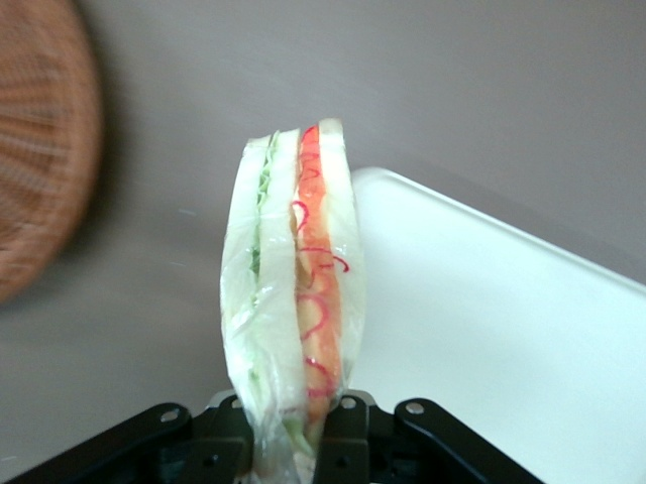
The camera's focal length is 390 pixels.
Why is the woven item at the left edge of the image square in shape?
The woven item at the left edge is not square; its visible edge is rounded.

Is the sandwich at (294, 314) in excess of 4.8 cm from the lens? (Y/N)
Y

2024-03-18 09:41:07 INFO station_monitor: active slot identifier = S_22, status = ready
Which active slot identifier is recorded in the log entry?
The recorded active slot identifier is S_22.

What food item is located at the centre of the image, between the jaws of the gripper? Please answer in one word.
Sandwich

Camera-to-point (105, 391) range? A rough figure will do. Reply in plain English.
The camera depth at point (105, 391) is 33 cm.

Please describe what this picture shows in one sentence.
A black gripper holds a plastic-wrapped sandwich above a grey surface, with a white tray on the right and a round brown woven item on the left.

